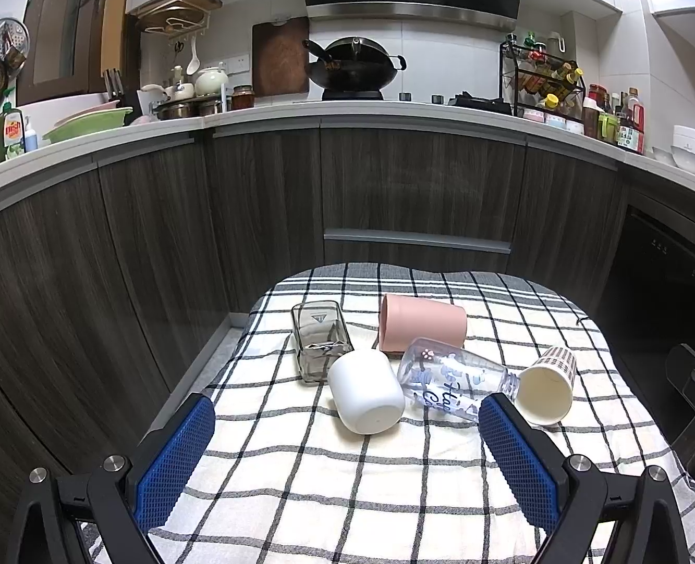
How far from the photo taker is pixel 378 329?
1.461ft

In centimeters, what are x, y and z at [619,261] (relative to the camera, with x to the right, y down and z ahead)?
(89.7, -8.7, 77.3)

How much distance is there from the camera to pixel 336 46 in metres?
0.822

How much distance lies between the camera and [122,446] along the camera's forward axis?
564 millimetres

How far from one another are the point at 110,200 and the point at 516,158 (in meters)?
1.039

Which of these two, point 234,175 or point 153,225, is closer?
point 153,225

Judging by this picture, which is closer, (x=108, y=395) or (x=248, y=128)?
(x=108, y=395)

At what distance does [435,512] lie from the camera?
211mm

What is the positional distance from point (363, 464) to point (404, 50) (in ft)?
4.870

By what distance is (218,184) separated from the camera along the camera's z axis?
946 mm

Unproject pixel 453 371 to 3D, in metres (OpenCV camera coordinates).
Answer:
(0.102, 0.084, 0.287)

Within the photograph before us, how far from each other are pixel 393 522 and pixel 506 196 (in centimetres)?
88.9

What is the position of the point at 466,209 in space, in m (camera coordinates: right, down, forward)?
(0.349, -0.218, 0.880)

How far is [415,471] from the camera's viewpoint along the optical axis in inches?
9.89

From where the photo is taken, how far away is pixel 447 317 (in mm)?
380

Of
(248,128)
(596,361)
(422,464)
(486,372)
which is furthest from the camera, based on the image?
(248,128)

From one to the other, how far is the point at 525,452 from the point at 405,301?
321 mm

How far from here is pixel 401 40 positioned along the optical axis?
3.602 ft

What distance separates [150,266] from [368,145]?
2.191ft

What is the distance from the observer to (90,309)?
0.508 metres

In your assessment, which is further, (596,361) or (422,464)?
(596,361)

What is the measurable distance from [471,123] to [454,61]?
65.1cm

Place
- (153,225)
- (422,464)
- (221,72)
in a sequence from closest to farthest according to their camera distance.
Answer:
(422,464) → (153,225) → (221,72)
